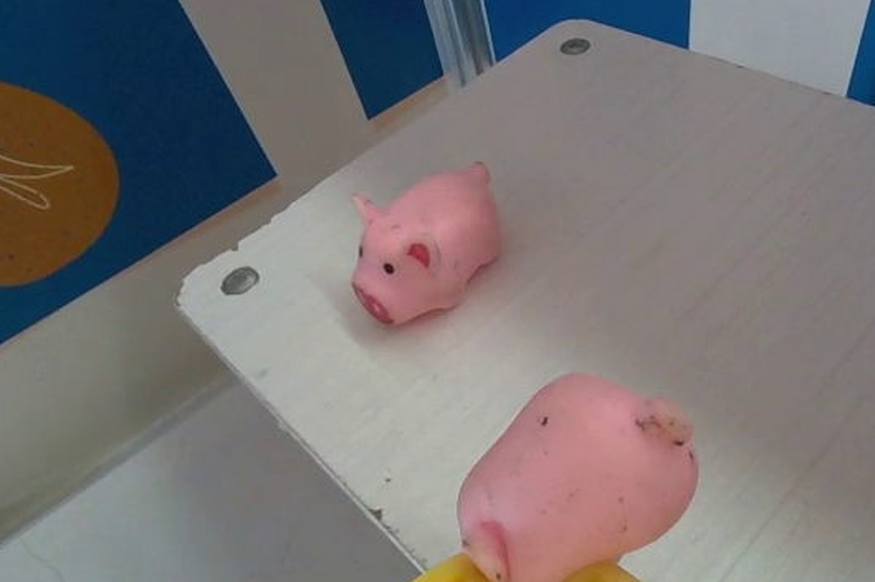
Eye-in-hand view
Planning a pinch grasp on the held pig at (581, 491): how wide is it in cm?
2.2
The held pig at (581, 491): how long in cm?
3.1
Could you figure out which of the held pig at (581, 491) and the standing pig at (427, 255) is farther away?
standing pig
